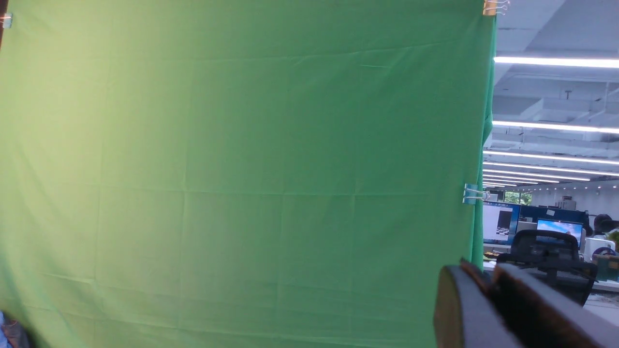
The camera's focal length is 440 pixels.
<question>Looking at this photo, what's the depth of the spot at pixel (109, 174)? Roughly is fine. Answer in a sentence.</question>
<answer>The camera depth at the spot at pixel (109, 174) is 757 mm.</answer>
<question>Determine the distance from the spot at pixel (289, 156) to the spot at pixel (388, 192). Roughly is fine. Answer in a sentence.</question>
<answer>distance from the spot at pixel (289, 156) to the spot at pixel (388, 192) is roughly 167 mm</answer>
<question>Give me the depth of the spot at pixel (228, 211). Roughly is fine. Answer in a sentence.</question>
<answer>Relative to the camera, the spot at pixel (228, 211) sits at a depth of 724 mm.</answer>
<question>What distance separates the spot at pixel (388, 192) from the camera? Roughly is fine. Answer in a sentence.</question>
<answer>The range from the camera to the spot at pixel (388, 192) is 684 mm.</answer>
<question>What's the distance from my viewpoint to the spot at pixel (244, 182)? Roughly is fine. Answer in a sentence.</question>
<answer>The camera's distance to the spot at pixel (244, 182) comes out to 720 mm.</answer>
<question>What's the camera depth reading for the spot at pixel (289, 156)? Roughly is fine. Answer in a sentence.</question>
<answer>The camera depth at the spot at pixel (289, 156) is 707 mm.</answer>
